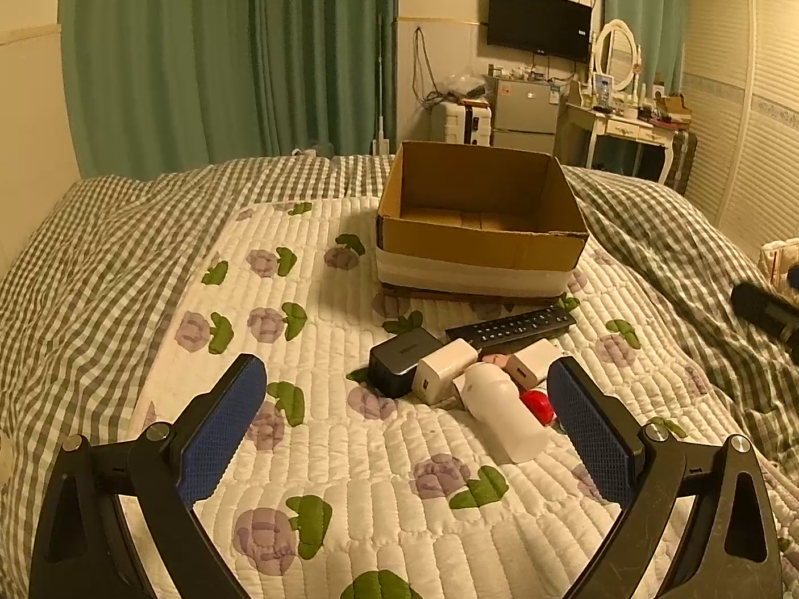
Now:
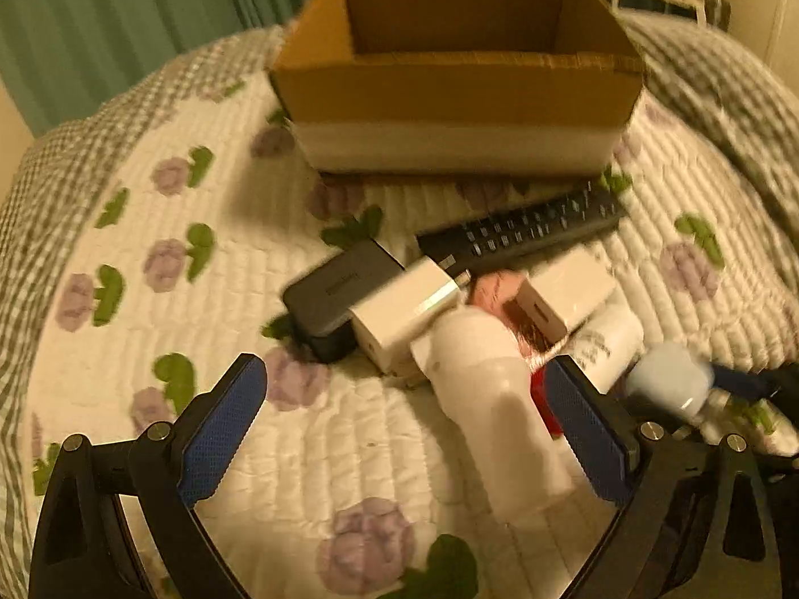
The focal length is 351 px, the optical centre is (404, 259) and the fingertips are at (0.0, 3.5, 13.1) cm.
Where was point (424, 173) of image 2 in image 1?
[450, 292]
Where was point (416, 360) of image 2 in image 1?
[456, 387]
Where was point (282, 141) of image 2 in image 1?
[350, 259]
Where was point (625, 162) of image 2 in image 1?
[575, 291]
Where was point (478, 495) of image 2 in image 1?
[499, 452]
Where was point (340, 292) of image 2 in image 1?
[409, 352]
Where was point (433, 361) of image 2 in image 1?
[468, 385]
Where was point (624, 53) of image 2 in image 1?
[576, 226]
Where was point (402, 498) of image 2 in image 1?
[455, 453]
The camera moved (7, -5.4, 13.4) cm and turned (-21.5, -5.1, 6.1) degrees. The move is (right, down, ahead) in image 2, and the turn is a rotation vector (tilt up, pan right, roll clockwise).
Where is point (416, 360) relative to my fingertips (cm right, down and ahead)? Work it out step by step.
In image 1: (456, 387)
Lens distortion: too large to triangulate
Estimated depth ≈ 15.8 cm
Right of the camera ≈ 0.5 cm
Down from the camera ≈ 4.7 cm
From the fingertips = (right, down, depth) - fingertips = (0.5, 4.7, 15.8) - (0.0, 3.5, 13.1) = (0.5, 1.2, 2.7) cm
Between the fingers? no
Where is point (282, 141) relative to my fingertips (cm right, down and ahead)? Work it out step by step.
In image 1: (350, 259)
Lens distortion: too large to triangulate
Estimated depth ≈ 29.0 cm
Right of the camera ≈ -11.1 cm
Down from the camera ≈ -10.7 cm
From the fingertips = (right, down, depth) - fingertips = (-11.1, -10.7, 29.0) - (0.0, 3.5, 13.1) = (-11.1, -14.2, 15.9) cm
Between the fingers? no
